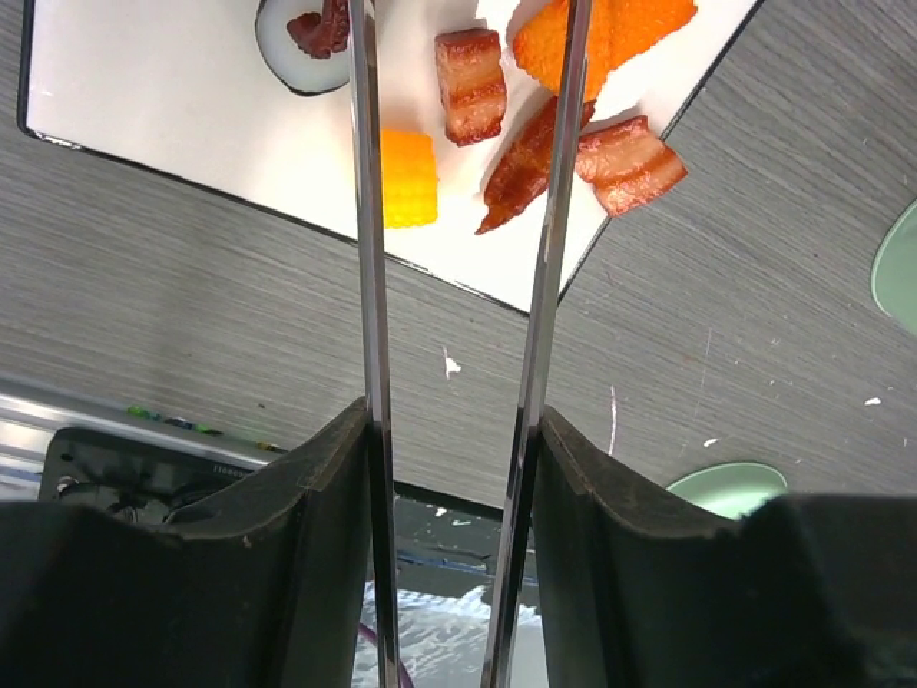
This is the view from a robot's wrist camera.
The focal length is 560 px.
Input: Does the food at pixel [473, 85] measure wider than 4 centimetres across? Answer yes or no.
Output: no
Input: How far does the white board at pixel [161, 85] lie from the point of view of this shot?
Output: approximately 19 centimetres
